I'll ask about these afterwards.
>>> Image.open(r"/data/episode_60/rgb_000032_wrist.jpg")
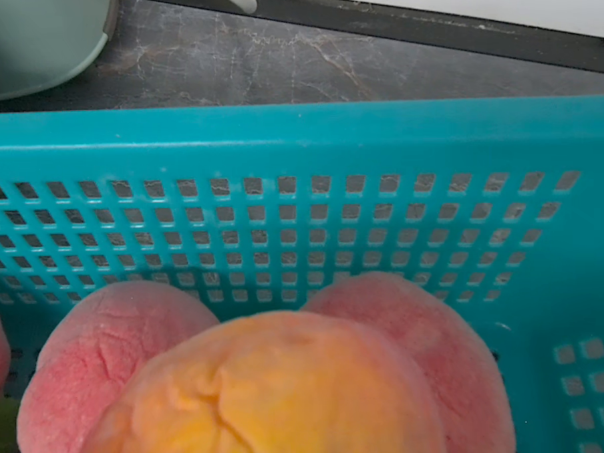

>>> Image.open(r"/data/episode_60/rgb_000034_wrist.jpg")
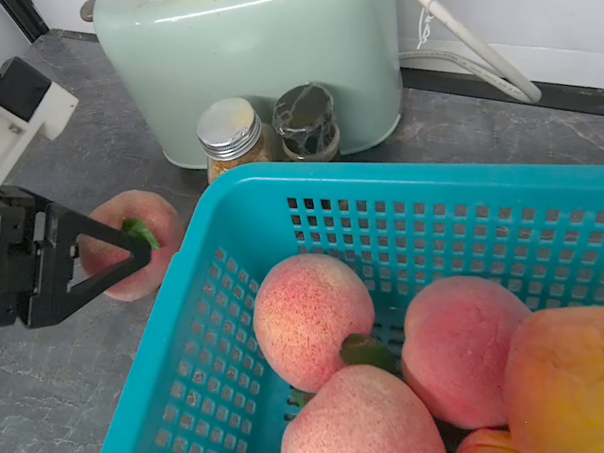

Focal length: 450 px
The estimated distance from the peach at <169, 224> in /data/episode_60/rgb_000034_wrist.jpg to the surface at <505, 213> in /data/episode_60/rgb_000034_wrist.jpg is 22.2 centimetres.
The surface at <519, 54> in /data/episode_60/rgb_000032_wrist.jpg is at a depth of 28.6 centimetres.
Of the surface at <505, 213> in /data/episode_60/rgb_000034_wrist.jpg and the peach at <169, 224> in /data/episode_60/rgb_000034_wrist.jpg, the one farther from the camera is the peach at <169, 224> in /data/episode_60/rgb_000034_wrist.jpg.
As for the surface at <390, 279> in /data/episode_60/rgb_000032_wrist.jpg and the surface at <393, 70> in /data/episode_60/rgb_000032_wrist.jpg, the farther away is the surface at <393, 70> in /data/episode_60/rgb_000032_wrist.jpg.
